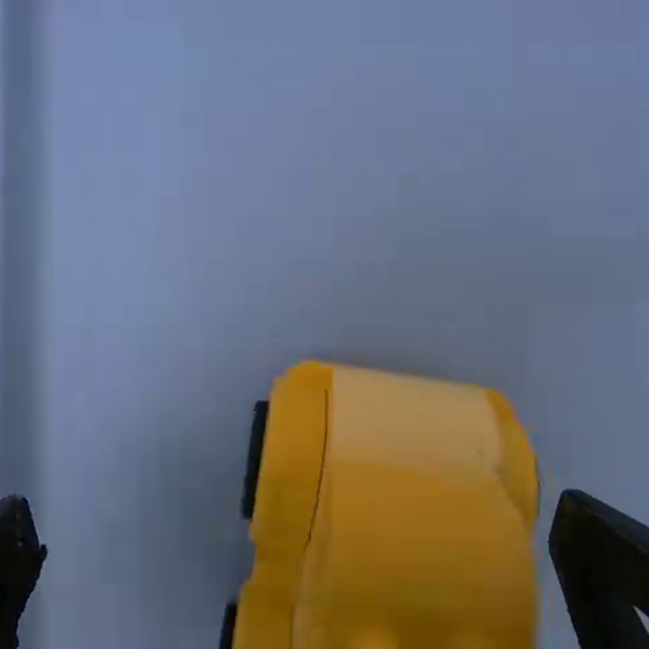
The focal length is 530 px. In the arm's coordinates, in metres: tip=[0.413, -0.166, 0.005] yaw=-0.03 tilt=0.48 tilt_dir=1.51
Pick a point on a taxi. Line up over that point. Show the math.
Taxi: at (418, 527)
Going straight down, the gripper lands at: (294, 525)
Offset right in the image ≈ 0.019 m
Offset up in the image ≈ 0.004 m
Image right, in the arm's axes = (cos(yaw), sin(yaw)) = (cos(-0.03), sin(-0.03)) = (1.000, -0.030)
Image up, in the arm's axes = (-sin(yaw), cos(yaw)) = (0.030, 1.000)
Move = offset right · image right + offset up · image up = 0.019 · (1.000, -0.030) + 0.004 · (0.030, 1.000) = (0.019, 0.003) m
Target = tip + move = (0.413, -0.166) + (0.019, 0.003) = (0.432, -0.163) m
Distance to move = √(0.019² + 0.003²) = 0.019 m
Lined up before the move (within 0.02 m)? 0.019 < 0.02, so yes
